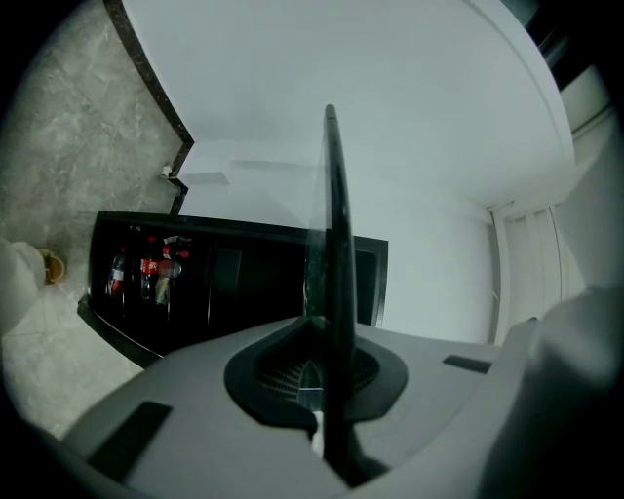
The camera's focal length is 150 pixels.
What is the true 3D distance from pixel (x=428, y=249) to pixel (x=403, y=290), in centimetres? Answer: 31.3 cm
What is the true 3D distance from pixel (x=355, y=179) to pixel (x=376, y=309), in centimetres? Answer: 69.4 cm
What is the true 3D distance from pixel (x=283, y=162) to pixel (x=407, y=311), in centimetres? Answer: 108.2 cm
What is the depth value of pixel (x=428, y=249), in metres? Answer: 0.769 m
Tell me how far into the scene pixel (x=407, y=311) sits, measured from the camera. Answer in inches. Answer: 28.1 in
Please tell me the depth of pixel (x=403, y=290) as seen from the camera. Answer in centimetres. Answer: 72.6 cm
